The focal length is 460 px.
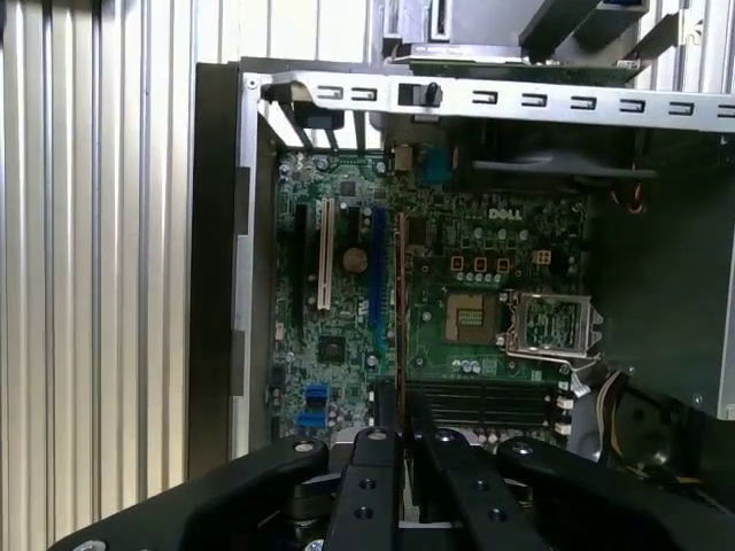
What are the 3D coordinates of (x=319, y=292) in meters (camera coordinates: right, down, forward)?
(-0.037, 0.009, 0.349)

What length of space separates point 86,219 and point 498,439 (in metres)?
0.383

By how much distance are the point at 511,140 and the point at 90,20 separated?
0.358 m

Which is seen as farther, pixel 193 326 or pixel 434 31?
pixel 434 31

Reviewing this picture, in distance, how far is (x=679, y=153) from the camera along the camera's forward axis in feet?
0.846

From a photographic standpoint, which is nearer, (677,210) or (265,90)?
(265,90)

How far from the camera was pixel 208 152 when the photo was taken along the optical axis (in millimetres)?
202

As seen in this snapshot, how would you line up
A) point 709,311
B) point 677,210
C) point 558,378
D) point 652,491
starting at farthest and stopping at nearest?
point 558,378, point 677,210, point 709,311, point 652,491

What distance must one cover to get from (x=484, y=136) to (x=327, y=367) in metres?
0.223

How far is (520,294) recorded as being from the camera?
357 millimetres

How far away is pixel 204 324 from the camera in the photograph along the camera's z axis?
20.7 cm

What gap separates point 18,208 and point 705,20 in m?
0.583

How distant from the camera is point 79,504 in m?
0.394

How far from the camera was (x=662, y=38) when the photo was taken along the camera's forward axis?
25.9cm

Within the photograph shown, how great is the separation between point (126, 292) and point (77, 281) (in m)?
0.043

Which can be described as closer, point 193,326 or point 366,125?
point 193,326

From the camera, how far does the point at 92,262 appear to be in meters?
0.378

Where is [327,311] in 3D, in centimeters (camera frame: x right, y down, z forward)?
(-3.2, 2.5, 36.4)

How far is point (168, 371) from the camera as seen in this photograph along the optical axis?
15.13 inches

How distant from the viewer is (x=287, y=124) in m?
0.291

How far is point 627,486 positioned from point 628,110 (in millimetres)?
173

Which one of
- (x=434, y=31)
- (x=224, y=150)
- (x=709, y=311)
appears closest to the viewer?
(x=224, y=150)

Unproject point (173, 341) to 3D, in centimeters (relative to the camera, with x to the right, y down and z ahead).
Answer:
(-16.5, 5.1, 38.2)
